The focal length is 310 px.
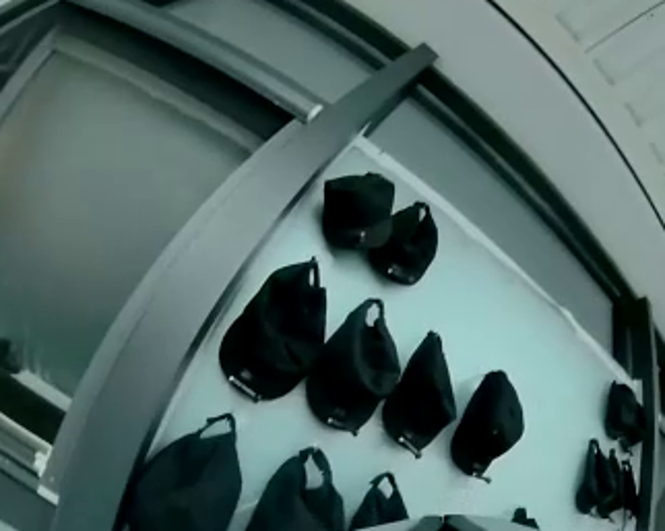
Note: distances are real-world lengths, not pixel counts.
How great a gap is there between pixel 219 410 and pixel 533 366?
0.840 metres

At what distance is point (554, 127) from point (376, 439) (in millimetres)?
1318

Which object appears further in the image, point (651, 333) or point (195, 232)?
point (651, 333)

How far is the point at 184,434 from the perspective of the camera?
1.478 ft

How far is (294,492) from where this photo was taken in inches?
16.11

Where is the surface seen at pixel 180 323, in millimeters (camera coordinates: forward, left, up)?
(434, 208, -69)

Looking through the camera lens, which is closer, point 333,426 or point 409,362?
point 333,426

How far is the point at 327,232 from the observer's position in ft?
2.329

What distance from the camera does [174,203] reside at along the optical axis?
71.6 cm

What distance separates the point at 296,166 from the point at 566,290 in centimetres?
125.2

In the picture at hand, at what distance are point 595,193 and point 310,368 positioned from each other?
1.422m

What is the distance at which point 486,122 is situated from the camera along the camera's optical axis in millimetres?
1182

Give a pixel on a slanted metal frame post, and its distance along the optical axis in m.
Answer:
(184, 317), 0.439 m

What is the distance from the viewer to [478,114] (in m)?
1.178

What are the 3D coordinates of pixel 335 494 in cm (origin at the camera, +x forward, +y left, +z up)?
(43.2, 1.9, -36.6)

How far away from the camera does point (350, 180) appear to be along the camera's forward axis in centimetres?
71.0

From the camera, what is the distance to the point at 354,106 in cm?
77.1

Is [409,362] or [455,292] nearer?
[409,362]
